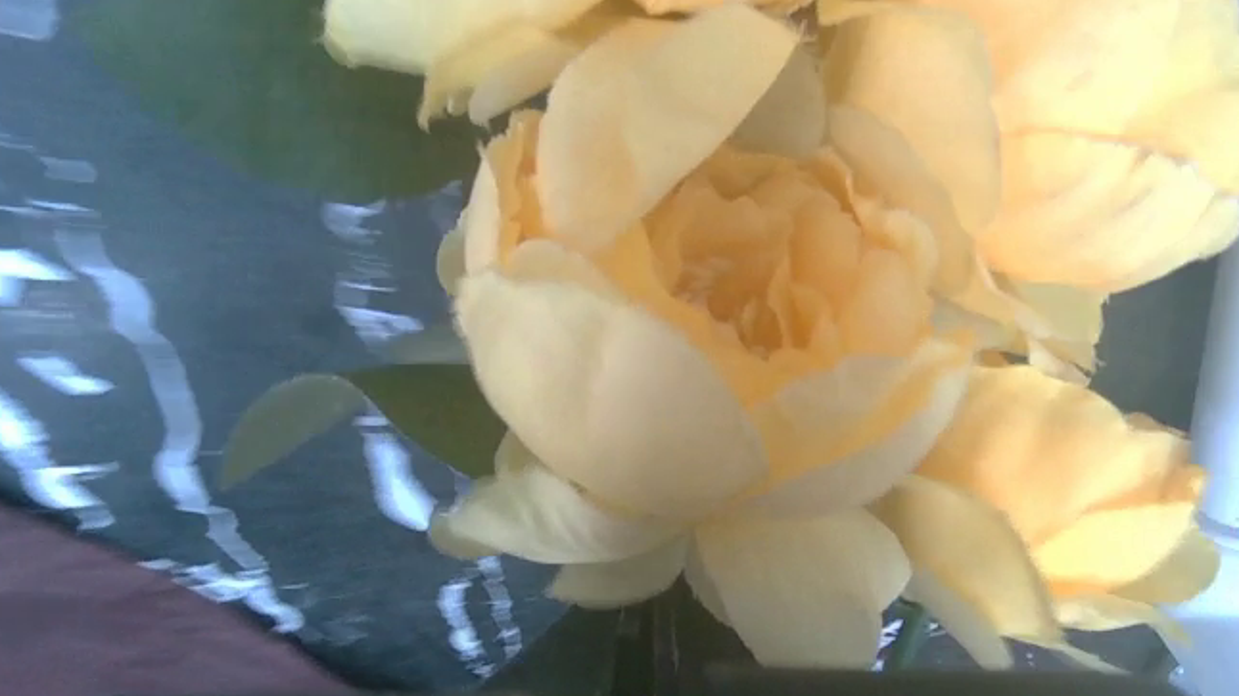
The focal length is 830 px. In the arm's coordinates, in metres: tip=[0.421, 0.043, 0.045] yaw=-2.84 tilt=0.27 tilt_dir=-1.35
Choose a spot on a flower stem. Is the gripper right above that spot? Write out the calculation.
Flower stem: pixel (908, 639)
Going straight down, the gripper lands at: (620, 453)
Offset right in the picture ≈ 0.069 m
Offset up in the picture ≈ -0.058 m
Picture right, in the arm's axes = (cos(yaw), sin(yaw)) = (cos(-2.84), sin(-2.84)) = (-0.955, -0.297)
Picture up, in the arm's axes = (-sin(yaw), cos(yaw)) = (0.297, -0.955)
Move = offset right × picture right + offset up × picture up = 0.069 × (-0.955, -0.297) + (-0.058) × (0.297, -0.955) = (-0.083, 0.035) m
Goal = tip + move = (0.421, 0.043) + (-0.083, 0.035) = (0.338, 0.078) m
Length of the move = √((-0.083)² + 0.035²) = 0.090 m
Lined up (within 0.02 m)? 0.090 ≥ 0.02, so no
